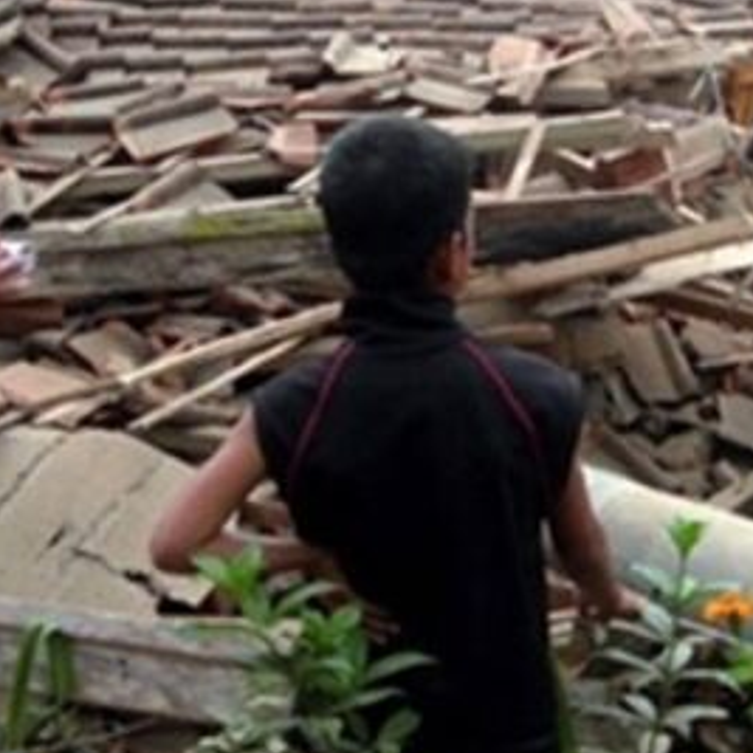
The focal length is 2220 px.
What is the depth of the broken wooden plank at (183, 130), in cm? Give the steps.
Edges: (117, 140), (232, 113)
Actual span ≈ 36.4 cm
Span in pixels = √((232 - 117)² + (140 - 113)²) = 118 px
Distance from the camera = focal length × actual span / span in pixels = 2220 × 36.4 / 118 = 684.8 cm
